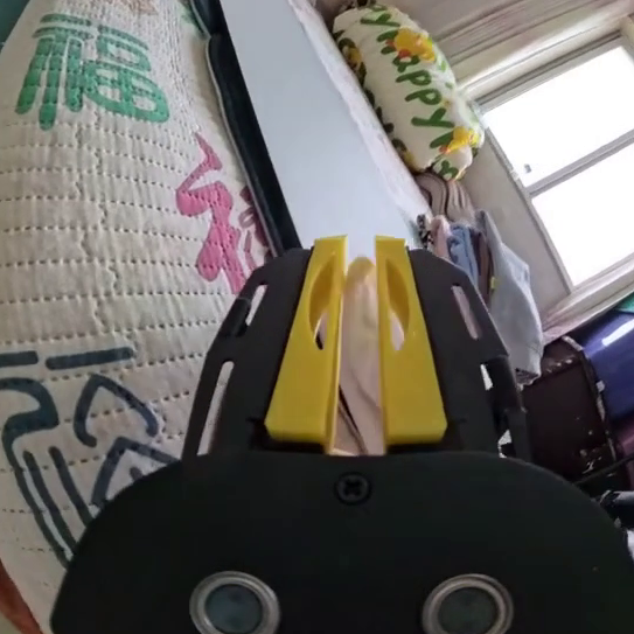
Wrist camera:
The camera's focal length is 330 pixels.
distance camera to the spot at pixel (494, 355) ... 75mm
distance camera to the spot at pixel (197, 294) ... 149mm
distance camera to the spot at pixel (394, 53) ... 1201mm
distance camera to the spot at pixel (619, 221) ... 1445mm
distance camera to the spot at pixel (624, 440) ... 978mm
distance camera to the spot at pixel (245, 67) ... 250mm
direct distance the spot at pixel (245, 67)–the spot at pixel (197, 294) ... 247mm
